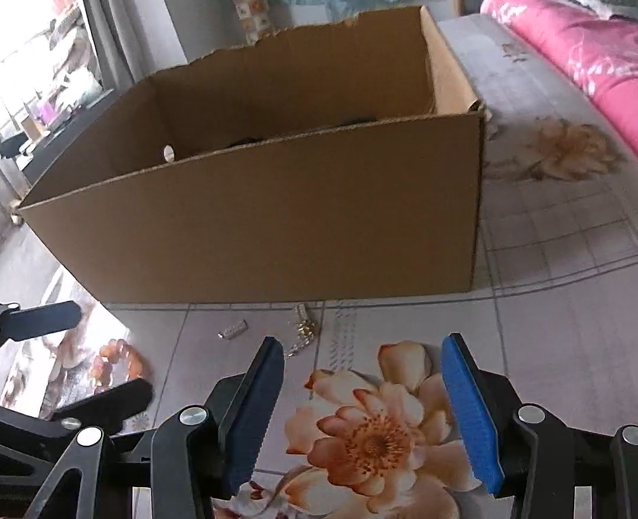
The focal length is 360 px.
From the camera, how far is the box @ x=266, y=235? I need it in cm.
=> Around 17.6 centimeters
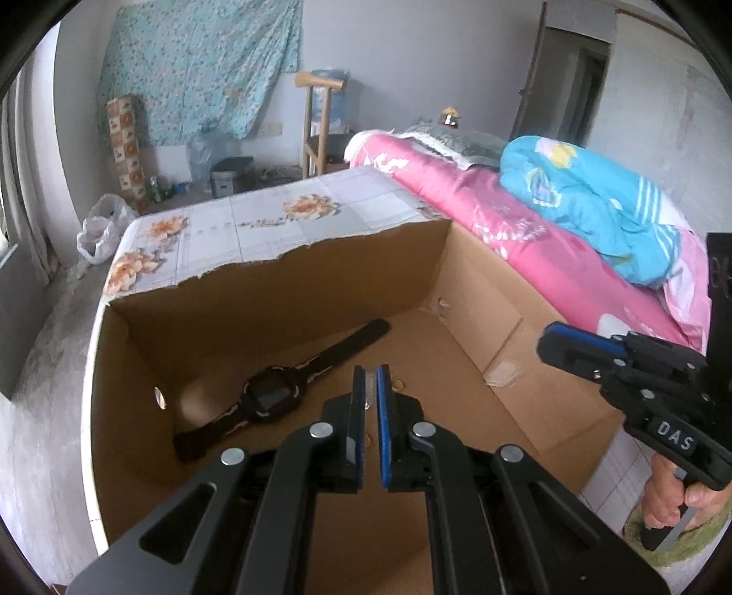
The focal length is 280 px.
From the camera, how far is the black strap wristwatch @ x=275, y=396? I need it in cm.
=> Around 21.3 centimeters
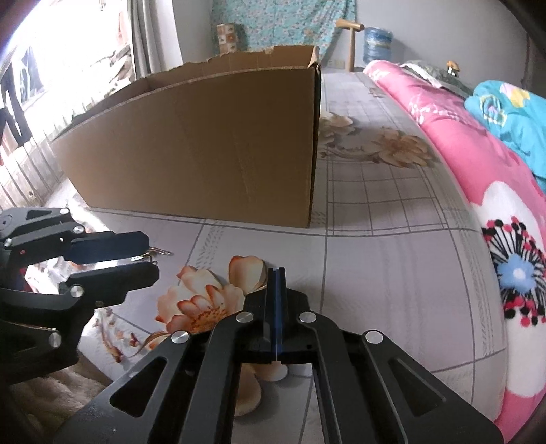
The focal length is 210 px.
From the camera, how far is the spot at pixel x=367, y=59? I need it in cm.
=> Around 124.5 centimeters
